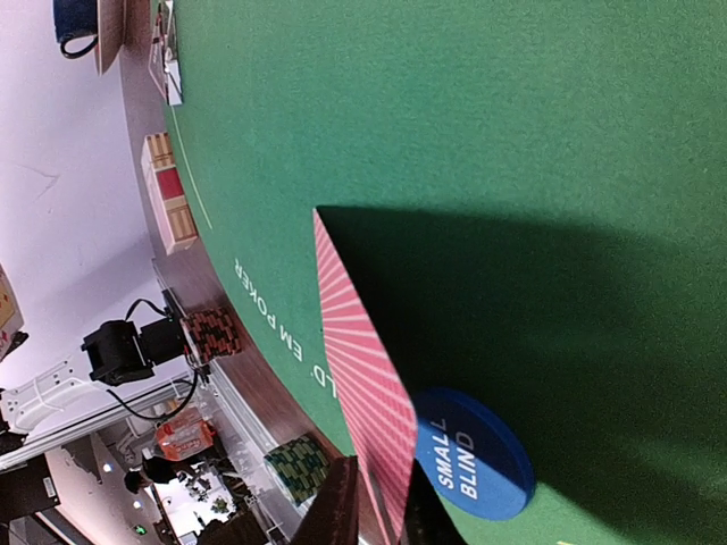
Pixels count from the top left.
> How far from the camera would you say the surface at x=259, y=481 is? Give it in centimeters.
Approximately 53.3 cm
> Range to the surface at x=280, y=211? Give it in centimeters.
Approximately 14.3 cm
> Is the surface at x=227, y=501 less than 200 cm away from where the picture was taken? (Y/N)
N
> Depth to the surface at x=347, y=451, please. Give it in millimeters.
Approximately 176 mm
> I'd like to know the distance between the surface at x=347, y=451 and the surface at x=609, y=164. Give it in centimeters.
Approximately 17.1 cm
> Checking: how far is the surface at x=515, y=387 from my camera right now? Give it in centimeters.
Approximately 8.0 cm
